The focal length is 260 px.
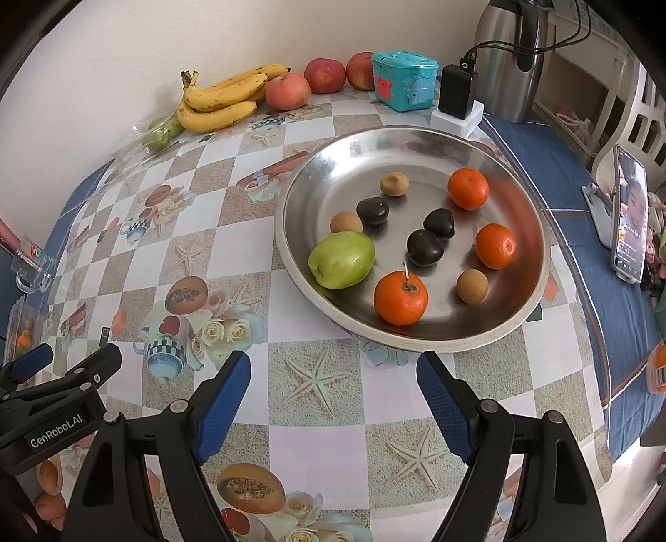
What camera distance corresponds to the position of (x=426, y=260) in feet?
0.586

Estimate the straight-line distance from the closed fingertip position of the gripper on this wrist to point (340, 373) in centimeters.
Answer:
4.5

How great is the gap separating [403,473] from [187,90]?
0.599 metres

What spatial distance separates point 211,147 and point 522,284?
422 millimetres

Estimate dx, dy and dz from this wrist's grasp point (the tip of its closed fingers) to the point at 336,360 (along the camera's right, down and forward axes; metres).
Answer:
(0.003, 0.014, 0.043)

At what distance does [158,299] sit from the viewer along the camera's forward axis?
0.215 meters

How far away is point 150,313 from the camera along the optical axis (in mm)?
209

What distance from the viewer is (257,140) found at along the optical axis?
0.303 meters

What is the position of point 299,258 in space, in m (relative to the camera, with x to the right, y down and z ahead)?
(-0.023, -0.020, 0.181)

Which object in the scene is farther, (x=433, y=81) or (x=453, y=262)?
(x=433, y=81)

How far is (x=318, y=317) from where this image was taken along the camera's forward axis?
188 mm

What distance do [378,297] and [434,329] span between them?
47 millimetres

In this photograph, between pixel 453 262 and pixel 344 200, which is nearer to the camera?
pixel 453 262

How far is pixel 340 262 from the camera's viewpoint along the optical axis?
0.165m

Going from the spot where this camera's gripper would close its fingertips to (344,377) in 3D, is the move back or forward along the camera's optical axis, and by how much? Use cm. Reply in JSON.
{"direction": "forward", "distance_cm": 3.7}

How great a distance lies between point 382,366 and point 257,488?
127 mm

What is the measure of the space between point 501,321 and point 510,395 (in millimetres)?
61

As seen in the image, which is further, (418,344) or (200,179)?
(200,179)

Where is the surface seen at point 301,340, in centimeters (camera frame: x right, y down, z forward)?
(-2.1, 3.8, 18.2)

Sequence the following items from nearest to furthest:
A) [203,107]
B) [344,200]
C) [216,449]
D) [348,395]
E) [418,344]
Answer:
[216,449] → [418,344] → [348,395] → [344,200] → [203,107]

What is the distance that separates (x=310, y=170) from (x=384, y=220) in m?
0.084

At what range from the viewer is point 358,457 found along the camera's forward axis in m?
0.140

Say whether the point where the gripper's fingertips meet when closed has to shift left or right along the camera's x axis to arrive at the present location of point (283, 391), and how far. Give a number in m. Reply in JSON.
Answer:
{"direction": "left", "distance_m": 0.035}

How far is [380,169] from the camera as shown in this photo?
0.243 metres

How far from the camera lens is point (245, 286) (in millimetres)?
207

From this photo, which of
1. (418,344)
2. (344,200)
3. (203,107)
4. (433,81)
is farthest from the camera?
(203,107)

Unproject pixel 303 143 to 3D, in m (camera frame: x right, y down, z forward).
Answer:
(-0.036, -0.180, 0.284)
